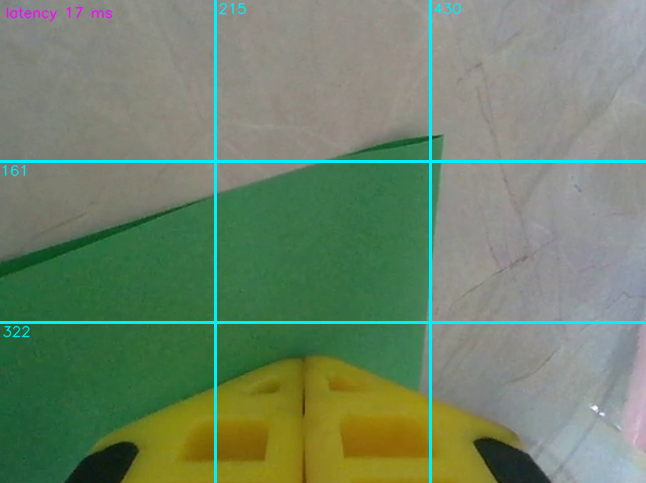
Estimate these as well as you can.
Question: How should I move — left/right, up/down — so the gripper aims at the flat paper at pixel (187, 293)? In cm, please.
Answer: Left 1.6 centimeters and up 2.8 centimeters.

